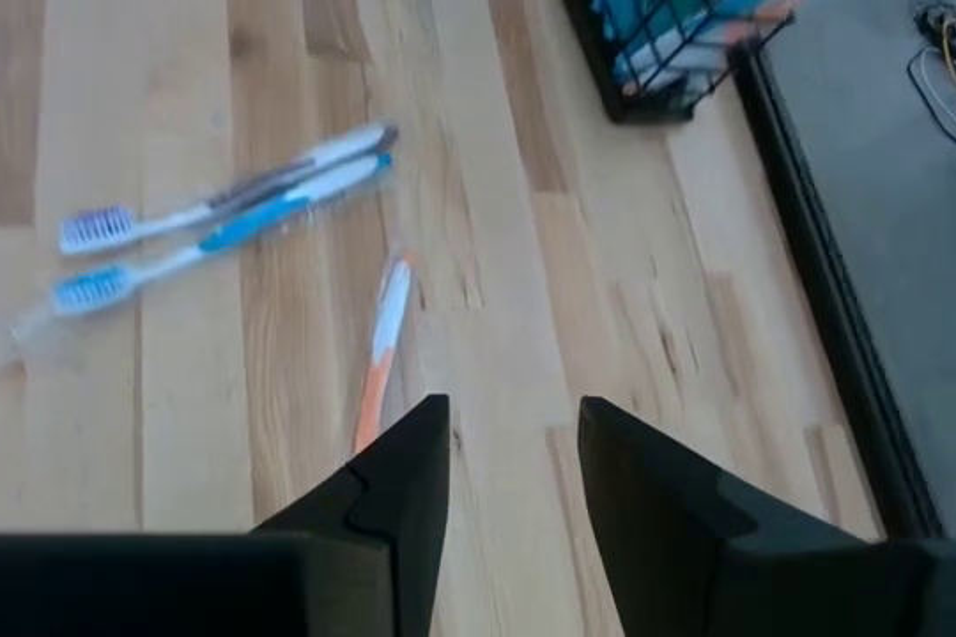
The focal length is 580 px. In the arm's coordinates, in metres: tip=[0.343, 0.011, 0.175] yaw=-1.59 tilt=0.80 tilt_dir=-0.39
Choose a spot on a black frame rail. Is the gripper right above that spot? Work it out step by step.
Black frame rail: pixel (815, 266)
Spot straight below the gripper: (345, 494)
Error right in the picture ≈ 0.342 m
Error up in the picture ≈ 0.175 m
Picture right, in the arm's axes = (cos(yaw), sin(yaw)) = (cos(-1.59), sin(-1.59)) = (-0.019, -1.000)
Picture up, in the arm's axes = (-sin(yaw), cos(yaw)) = (1.000, -0.019)
Move = error right × picture right + error up × picture up = 0.342 × (-0.019, -1.000) + 0.175 × (1.000, -0.019) = (0.169, -0.345) m
New position = tip + move = (0.343, 0.011) + (0.169, -0.345) = (0.512, -0.334) m
Distance to move = √(0.169² + (-0.345)²) = 0.384 m
Lined up (within 0.02 m)? 0.384 ≥ 0.02, so no
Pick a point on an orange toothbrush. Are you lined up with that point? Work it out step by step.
Orange toothbrush: pixel (381, 345)
Spot straight below the gripper: (345, 494)
Error right in the picture ≈ 0.013 m
Error up in the picture ≈ 0.075 m
Picture right, in the arm's axes = (cos(yaw), sin(yaw)) = (cos(-1.59), sin(-1.59)) = (-0.019, -1.000)
Picture up, in the arm's axes = (-sin(yaw), cos(yaw)) = (1.000, -0.019)
Move = error right × picture right + error up × picture up = 0.013 × (-0.019, -1.000) + 0.075 × (1.000, -0.019) = (0.075, -0.014) m
New position = tip + move = (0.343, 0.011) + (0.075, -0.014) = (0.418, -0.003) m
Distance to move = √(0.075² + (-0.014)²) = 0.076 m
Lined up (within 0.02 m)? 0.076 ≥ 0.02, so no
